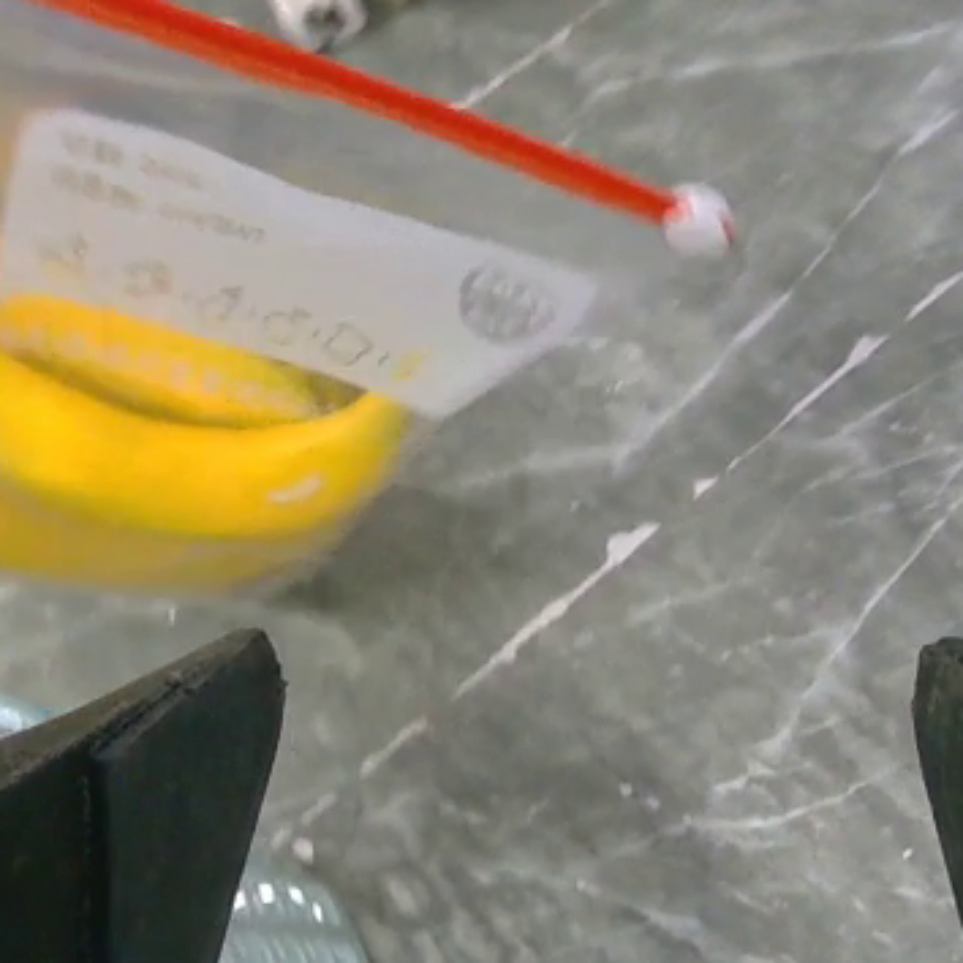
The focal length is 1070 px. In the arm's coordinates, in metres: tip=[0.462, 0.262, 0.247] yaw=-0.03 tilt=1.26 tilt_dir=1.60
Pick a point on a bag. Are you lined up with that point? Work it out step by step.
Bag: pixel (267, 262)
Where the gripper would land if it went straight down: (755, 821)
Gap right in the image ≈ -0.095 m
Gap up in the image ≈ 0.110 m
Image right, in the arm's axes = (cos(yaw), sin(yaw)) = (cos(-0.03), sin(-0.03)) = (1.000, -0.030)
Image up, in the arm's axes = (-sin(yaw), cos(yaw)) = (0.030, 1.000)
Move = gap right · image right + gap up · image up = -0.095 · (1.000, -0.030) + 0.110 · (0.030, 1.000) = (-0.092, 0.113) m
New position = tip + move = (0.462, 0.262) + (-0.092, 0.113) = (0.370, 0.375) m
Distance to move = √((-0.092)² + 0.113²) = 0.146 m
Lined up (within 0.02 m)? 0.146 ≥ 0.02, so no
